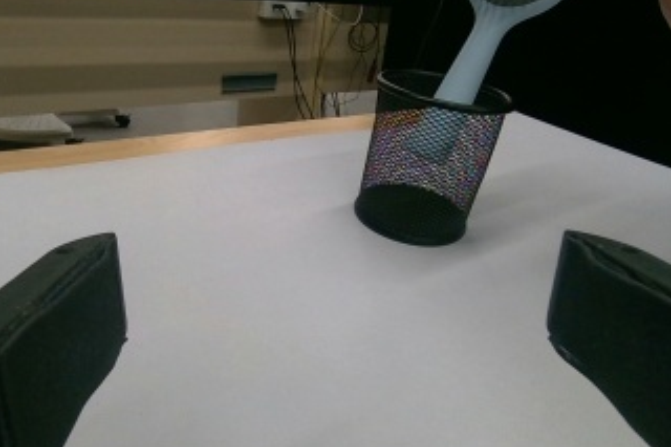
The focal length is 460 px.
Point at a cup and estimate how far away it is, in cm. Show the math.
Location: (435, 135)
Edge pixels: (414, 244), (442, 102)
Size in the image = sqrt((442 - 414)**2 + (244 - 102)**2) = 145 px
True size ~ 9.5 cm
Depth = focal length * true size / size in the image = 460 * 9.5 / 145 = 30.1 cm
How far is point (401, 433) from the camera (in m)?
0.18
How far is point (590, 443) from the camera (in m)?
0.19
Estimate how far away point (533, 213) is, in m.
0.37
